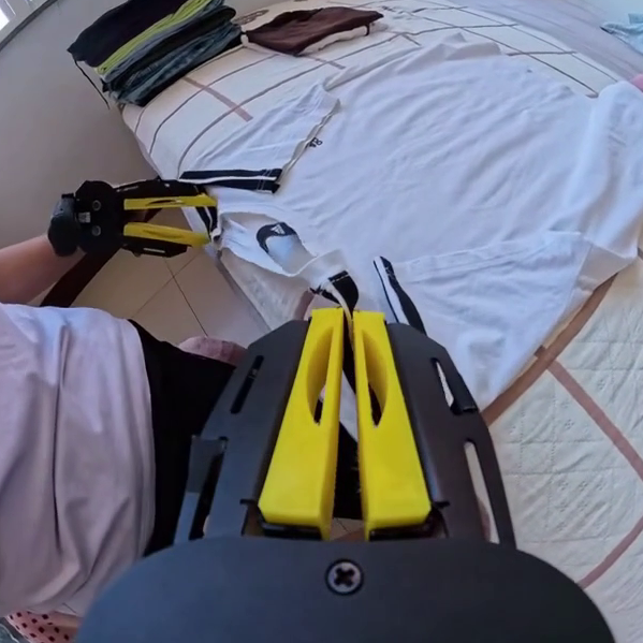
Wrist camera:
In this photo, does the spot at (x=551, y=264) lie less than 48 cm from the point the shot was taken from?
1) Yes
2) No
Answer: 1
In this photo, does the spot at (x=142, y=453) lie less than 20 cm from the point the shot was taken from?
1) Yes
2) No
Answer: 2
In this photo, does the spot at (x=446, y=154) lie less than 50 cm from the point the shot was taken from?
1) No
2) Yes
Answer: 2
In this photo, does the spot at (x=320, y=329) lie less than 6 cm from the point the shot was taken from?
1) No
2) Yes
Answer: 1
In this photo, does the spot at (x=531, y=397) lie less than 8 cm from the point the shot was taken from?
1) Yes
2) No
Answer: 2
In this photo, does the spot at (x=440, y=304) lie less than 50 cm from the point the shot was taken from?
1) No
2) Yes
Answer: 2
